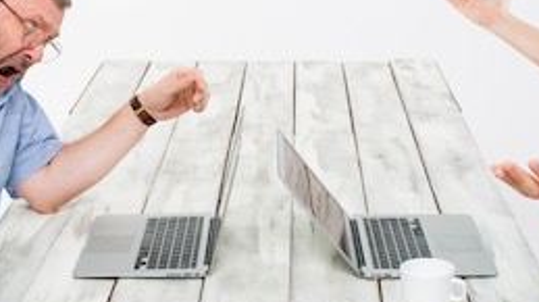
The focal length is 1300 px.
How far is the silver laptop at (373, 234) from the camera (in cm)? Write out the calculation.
Edges: (278, 174), (496, 272)
Physical size ≈ 41.8 cm
Size in the image = sqrt((496 - 278)^2 + (272 - 174)^2) = 239 px
Distance = focal length * physical size / size in the image = 1300 * 41.8 / 239 = 227.4 cm
